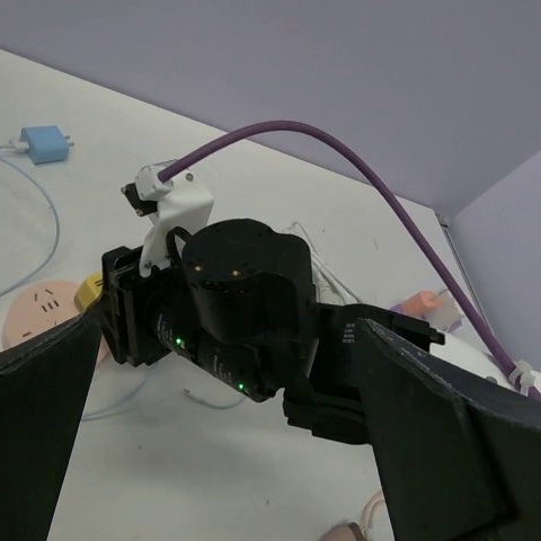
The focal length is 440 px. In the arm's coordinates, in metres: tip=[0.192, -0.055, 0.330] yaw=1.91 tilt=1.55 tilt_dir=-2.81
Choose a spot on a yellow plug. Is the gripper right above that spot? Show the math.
Yellow plug: pixel (92, 282)
Spot straight below the gripper: (50, 495)
Gap right in the image ~ -0.018 m (measured parallel to the ground, though from here the point appears right of the landing spot)
Gap up in the image ~ 0.191 m
Image right, in the arm's axes = (cos(yaw), sin(yaw)) = (cos(1.91), sin(1.91)) = (-0.333, 0.943)
Image up, in the arm's axes = (-sin(yaw), cos(yaw)) = (-0.943, -0.333)
Move = gap right * image right + gap up * image up = -0.018 * (-0.333, 0.943) + 0.191 * (-0.943, -0.333) = (-0.174, -0.081) m
Goal = tip + move = (0.192, -0.055) + (-0.174, -0.081) = (0.018, -0.136) m
Length of the move = sqrt((-0.174)**2 + (-0.081)**2) = 0.192 m
Lined up (within 0.02 m)? 0.192 >= 0.02, so no
